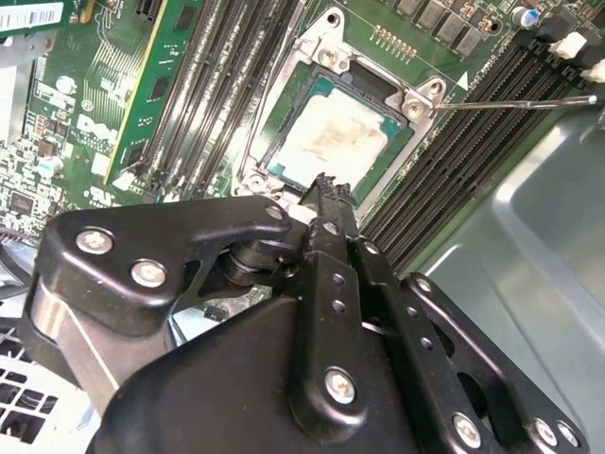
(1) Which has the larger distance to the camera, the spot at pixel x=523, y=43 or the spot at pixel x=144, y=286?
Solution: the spot at pixel x=523, y=43
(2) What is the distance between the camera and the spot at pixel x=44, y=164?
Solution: around 7.3 in
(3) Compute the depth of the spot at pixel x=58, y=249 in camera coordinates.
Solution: around 2.5 in
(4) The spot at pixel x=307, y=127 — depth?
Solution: around 6.9 in
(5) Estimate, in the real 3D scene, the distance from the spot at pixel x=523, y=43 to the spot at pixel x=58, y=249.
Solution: around 7.2 in
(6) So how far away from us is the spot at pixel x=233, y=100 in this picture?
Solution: around 6.8 in
